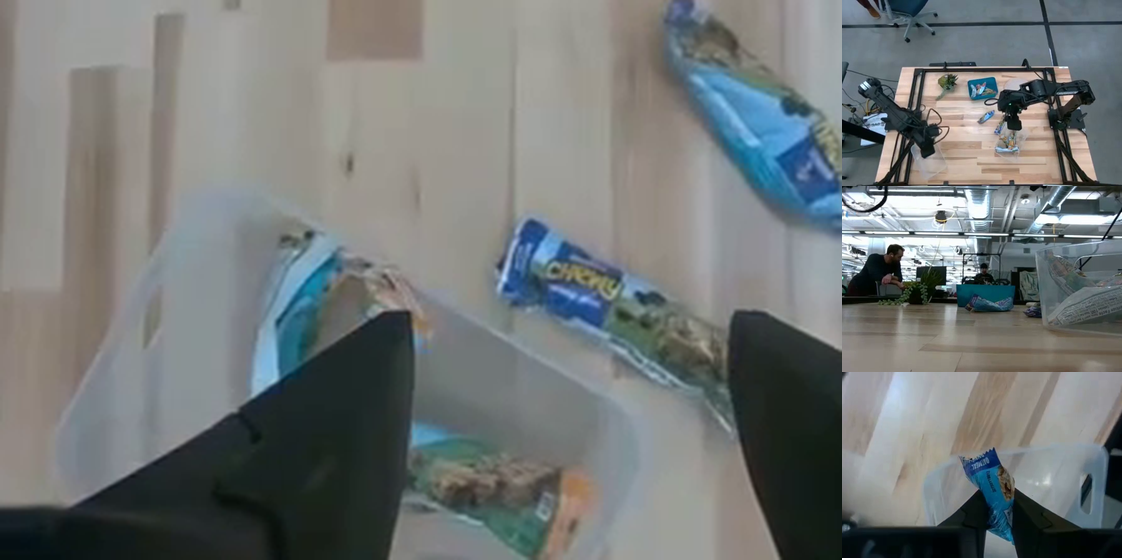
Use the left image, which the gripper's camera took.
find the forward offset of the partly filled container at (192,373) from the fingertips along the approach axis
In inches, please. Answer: 9.3 in.
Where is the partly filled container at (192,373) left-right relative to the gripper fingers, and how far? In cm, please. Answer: 15.4 cm to the left.
